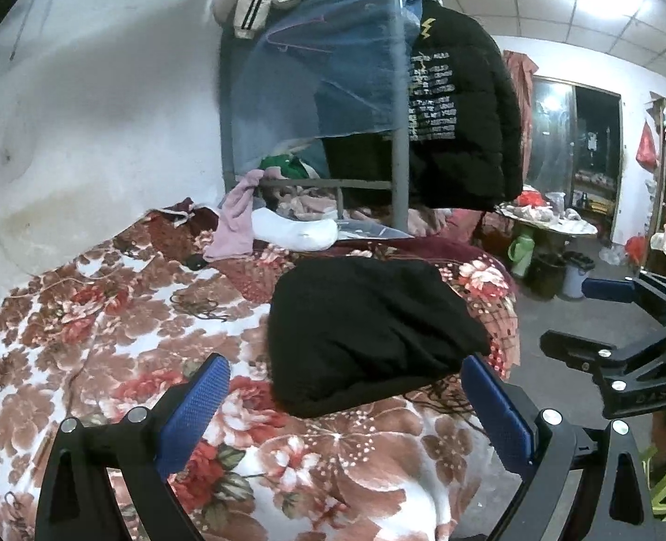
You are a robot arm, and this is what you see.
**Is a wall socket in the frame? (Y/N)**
N.

**Locate the floral bed and estimate the distance from the camera (meters).**
column 106, row 324, 0.542 m

**From where this photo was taken, how far away is the hanging black jacket? Reply in plain English.**
The distance between the camera and the hanging black jacket comes out to 0.662 m.

**bunk frame post visible? (Y/N)**
Y.

**what depth is the cluttered table at
Reply in plain English.**
The estimated depth of the cluttered table from the camera is 1.705 m.

